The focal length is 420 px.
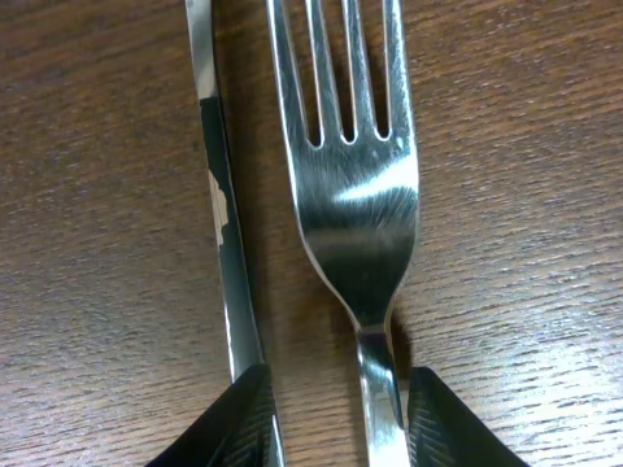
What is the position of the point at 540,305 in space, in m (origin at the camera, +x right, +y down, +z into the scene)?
(0.052, 0.016, 0.093)

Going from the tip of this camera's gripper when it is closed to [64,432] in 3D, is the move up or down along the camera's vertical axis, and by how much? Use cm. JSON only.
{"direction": "down", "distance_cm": 1.9}

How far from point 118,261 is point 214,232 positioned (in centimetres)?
2.5

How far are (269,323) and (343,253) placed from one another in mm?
26

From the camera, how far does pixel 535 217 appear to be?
8.8 centimetres

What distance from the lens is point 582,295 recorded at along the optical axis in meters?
0.091

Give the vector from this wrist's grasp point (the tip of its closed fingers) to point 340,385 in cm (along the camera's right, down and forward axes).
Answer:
(0.2, 0.3, 0.8)

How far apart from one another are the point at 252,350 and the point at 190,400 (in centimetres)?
2.3

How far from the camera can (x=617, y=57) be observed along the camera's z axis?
0.259 feet

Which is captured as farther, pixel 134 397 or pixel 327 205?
pixel 134 397

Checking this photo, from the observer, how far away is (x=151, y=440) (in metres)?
0.113

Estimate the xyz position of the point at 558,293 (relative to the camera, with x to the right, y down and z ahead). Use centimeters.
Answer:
(5.6, 1.4, 9.2)

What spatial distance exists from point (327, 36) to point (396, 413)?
86 millimetres

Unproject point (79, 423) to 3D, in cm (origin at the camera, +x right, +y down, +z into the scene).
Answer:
(-6.1, 5.0, 11.4)

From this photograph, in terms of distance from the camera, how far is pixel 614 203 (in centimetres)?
8.6

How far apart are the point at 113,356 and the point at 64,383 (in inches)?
0.65

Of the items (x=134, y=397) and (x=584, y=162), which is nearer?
(x=584, y=162)

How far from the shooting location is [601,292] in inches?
3.57

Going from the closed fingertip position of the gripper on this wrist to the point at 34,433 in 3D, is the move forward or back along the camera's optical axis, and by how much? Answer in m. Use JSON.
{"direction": "forward", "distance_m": 0.022}

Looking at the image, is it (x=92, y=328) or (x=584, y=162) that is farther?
(x=92, y=328)

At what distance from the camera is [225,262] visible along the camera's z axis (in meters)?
0.098

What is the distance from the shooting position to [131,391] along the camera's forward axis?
11.0cm

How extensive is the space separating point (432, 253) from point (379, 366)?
0.095 ft

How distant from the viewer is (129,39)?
3.47 inches

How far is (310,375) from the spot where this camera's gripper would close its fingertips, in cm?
1.0
